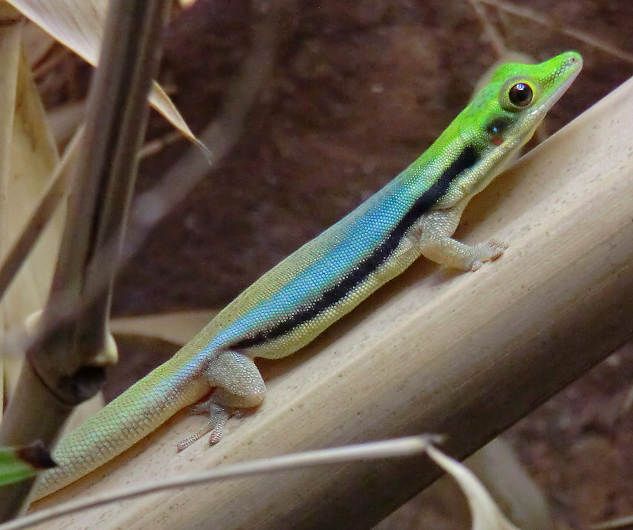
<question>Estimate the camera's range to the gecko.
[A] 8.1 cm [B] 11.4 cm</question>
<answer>[A] 8.1 cm</answer>
